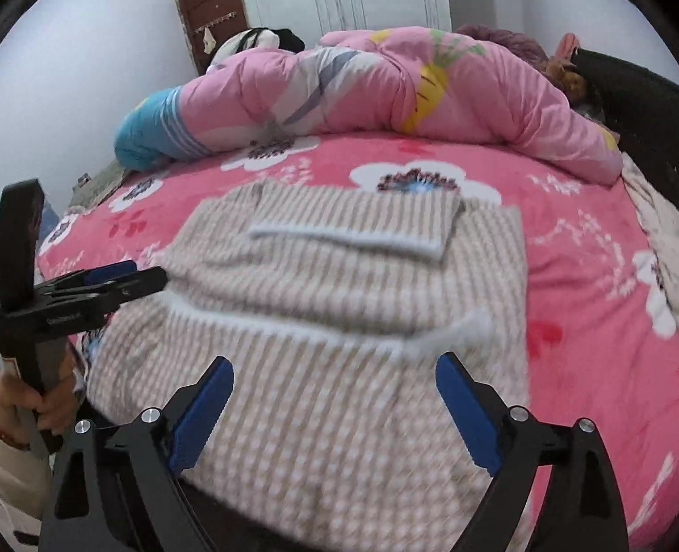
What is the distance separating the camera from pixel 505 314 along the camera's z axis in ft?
0.647

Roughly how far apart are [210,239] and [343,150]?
35.8cm

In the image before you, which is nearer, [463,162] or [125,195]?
[463,162]

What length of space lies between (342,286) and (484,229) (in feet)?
0.567

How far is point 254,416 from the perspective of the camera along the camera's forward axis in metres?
0.181

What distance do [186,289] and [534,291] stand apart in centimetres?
39.0

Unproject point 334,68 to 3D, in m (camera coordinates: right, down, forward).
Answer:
(-0.007, -0.468, 0.489)

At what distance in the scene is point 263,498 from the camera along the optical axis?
14.0cm

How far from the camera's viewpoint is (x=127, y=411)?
189 mm

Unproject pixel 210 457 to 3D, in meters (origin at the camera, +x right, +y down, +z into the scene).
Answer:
(-0.098, 0.138, 0.159)

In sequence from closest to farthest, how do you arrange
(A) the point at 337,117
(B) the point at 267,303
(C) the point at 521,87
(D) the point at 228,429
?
1. (D) the point at 228,429
2. (B) the point at 267,303
3. (C) the point at 521,87
4. (A) the point at 337,117

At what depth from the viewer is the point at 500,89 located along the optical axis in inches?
15.89

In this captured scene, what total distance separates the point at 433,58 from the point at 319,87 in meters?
0.265

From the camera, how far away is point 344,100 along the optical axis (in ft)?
1.749

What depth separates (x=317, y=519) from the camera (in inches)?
5.12

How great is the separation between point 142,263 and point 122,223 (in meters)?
0.260

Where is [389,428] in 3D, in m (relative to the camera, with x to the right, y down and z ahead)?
(0.036, 0.107, 0.171)

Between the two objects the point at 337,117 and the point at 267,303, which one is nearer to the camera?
the point at 267,303

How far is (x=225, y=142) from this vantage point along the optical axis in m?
0.634

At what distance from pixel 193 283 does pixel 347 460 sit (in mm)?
239

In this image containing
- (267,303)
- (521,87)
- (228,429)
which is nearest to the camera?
(228,429)

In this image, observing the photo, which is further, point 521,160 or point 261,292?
point 521,160

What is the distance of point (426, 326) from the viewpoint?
0.642 ft
